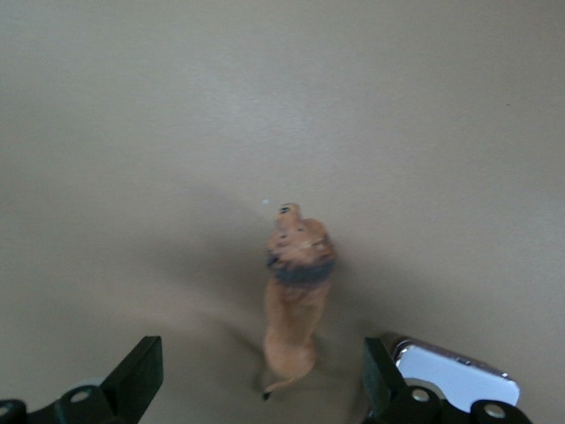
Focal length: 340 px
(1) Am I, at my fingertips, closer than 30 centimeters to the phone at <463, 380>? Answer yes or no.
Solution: Yes
